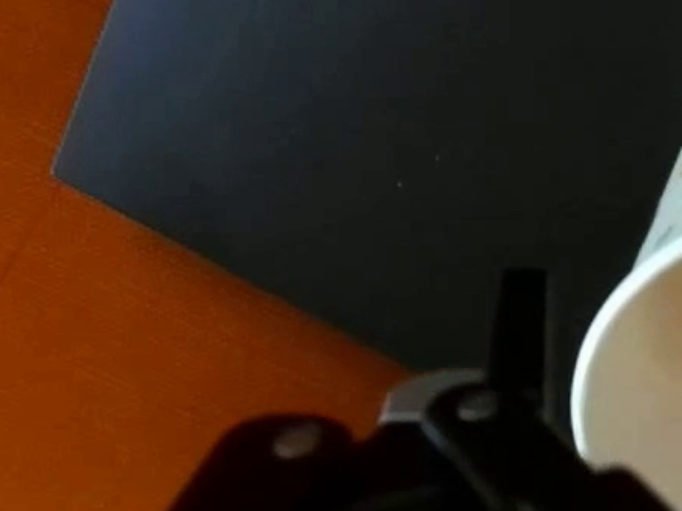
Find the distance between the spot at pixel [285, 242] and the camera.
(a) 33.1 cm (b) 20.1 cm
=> a
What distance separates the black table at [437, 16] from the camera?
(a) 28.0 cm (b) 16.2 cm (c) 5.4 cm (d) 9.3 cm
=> a
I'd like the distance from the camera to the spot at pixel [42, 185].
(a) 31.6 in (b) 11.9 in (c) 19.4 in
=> c
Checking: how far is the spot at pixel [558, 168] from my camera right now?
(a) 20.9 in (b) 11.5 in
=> b
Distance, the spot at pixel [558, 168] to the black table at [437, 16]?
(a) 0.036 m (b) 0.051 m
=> b
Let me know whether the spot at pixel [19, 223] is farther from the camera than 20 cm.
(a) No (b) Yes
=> b
